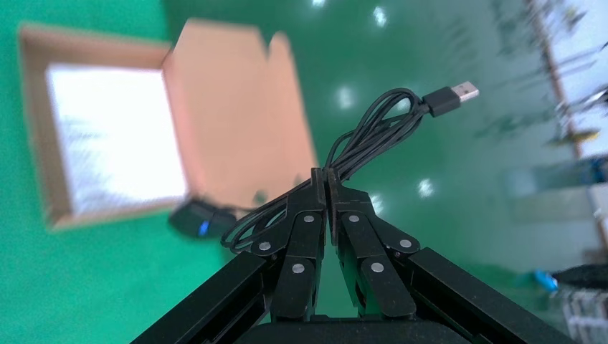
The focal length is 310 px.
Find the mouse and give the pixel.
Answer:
201,218
